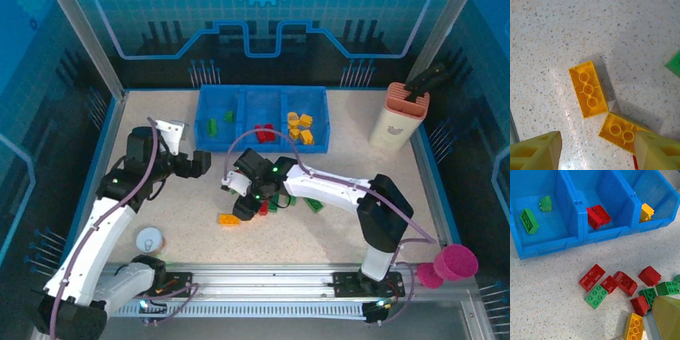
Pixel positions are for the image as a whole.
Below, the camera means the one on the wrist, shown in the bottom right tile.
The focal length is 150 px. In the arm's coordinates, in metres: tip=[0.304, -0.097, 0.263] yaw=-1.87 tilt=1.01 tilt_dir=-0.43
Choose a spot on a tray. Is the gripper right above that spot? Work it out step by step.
Tray: pixel (548, 245)
Where the gripper would land: (557, 324)
Error right in the picture ≈ -0.035 m
Error up in the picture ≈ 0.159 m
Picture right, in the arm's axes = (cos(yaw), sin(yaw)) = (cos(-1.87), sin(-1.87)) = (-0.295, -0.956)
Picture up, in the arm's axes = (-sin(yaw), cos(yaw)) = (0.956, -0.295)
Move = error right × picture right + error up × picture up = -0.035 × (-0.295, -0.956) + 0.159 × (0.956, -0.295) = (0.162, -0.013) m
New position = tip + move = (0.304, -0.097) + (0.162, -0.013) = (0.466, -0.110) m
Distance to move = √(0.162² + (-0.013)²) = 0.163 m
Lined up (within 0.02 m)? 0.163 ≥ 0.02, so no
